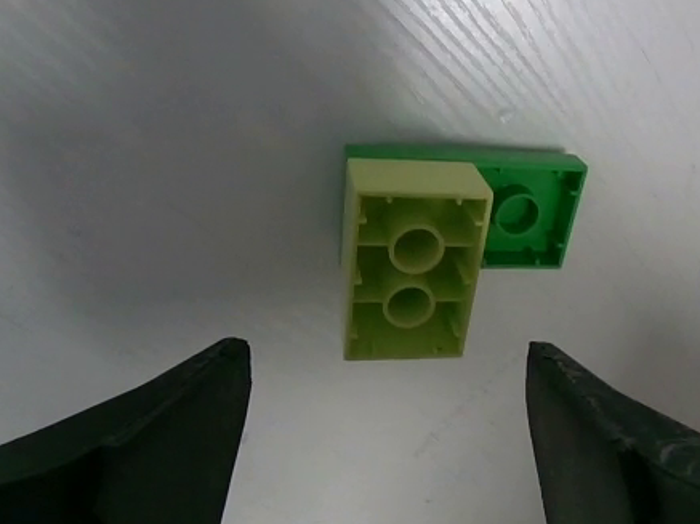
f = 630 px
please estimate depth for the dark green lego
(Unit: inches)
The depth is 6.8 inches.
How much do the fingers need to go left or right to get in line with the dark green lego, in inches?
1.6 inches to the right, more or less.
